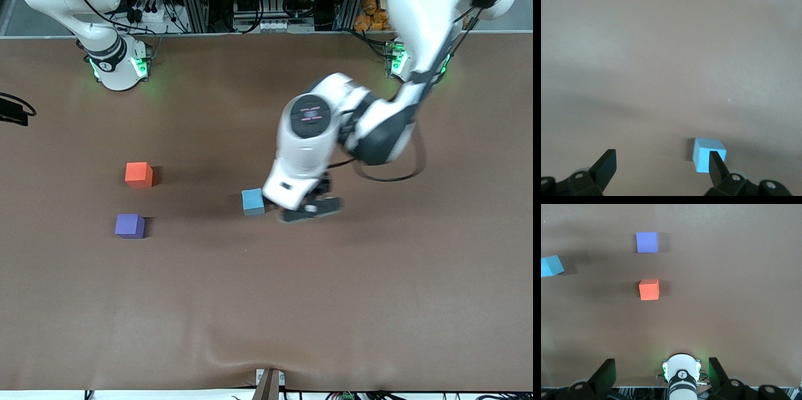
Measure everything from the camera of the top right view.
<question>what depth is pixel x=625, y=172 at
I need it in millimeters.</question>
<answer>About 412 millimeters</answer>
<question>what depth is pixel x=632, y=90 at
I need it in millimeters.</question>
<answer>About 386 millimeters</answer>
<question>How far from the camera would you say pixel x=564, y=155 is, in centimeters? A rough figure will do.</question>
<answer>About 41 centimeters</answer>
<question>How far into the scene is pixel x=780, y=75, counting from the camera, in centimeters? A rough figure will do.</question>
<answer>About 38 centimeters</answer>
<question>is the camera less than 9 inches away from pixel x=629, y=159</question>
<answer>No</answer>
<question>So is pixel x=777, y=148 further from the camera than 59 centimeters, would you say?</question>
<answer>No</answer>
